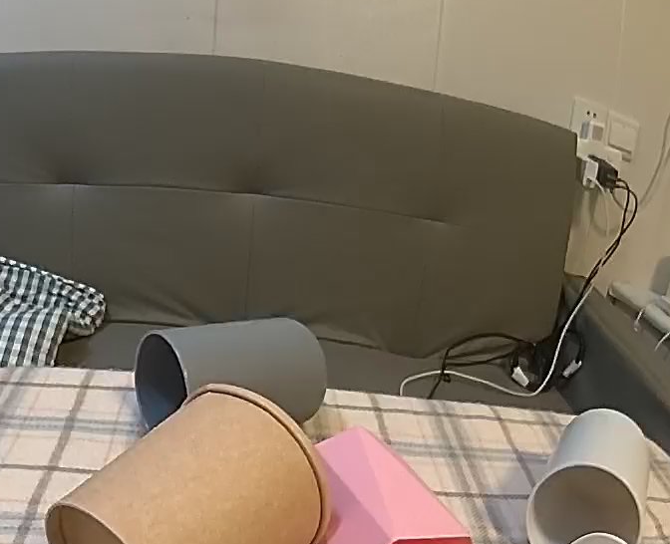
What is the depth value of the point at 517,337? (Unit: metres) Leave out the unit.
1.098
What is the depth value of the point at 531,14? (Unit: metres) Leave out the unit.
1.092
What is the depth value of the point at 585,448? (Unit: metres) Leave out the unit.
0.317
What is the depth value of the point at 631,278? (Unit: metres) Leave out the unit.
1.307
What is the depth value of the point at 627,432? (Unit: metres) Leave out the unit.
0.349
What is the depth value of the point at 609,447? (Unit: metres) Leave out the unit.
0.320
How far is the point at 147,157 from where the picture was taken? (Unit: metres) Leave out the unit.
0.936
